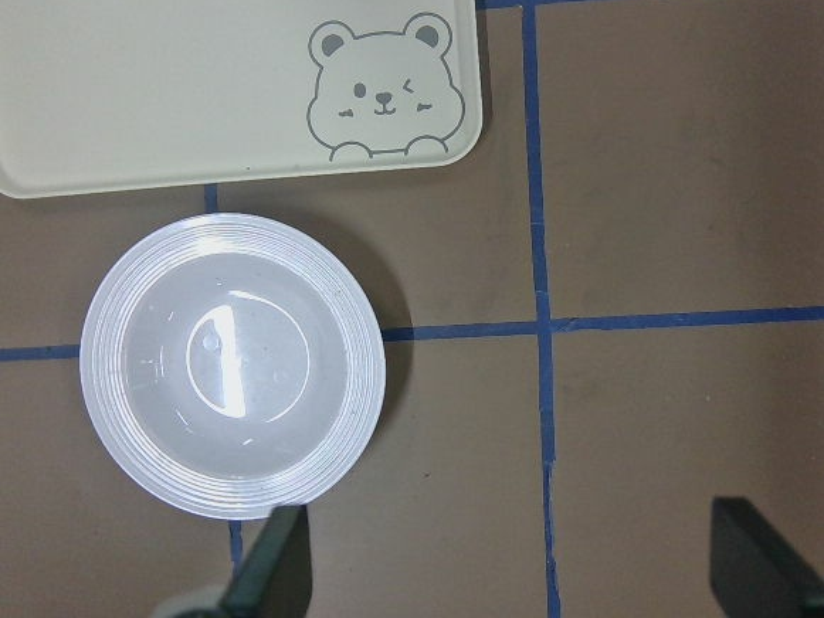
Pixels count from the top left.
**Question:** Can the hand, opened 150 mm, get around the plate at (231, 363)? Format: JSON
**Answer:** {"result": false}

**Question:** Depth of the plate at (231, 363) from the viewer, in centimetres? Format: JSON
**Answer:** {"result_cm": 50.3}

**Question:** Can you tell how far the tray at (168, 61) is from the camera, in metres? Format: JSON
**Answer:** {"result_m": 0.492}

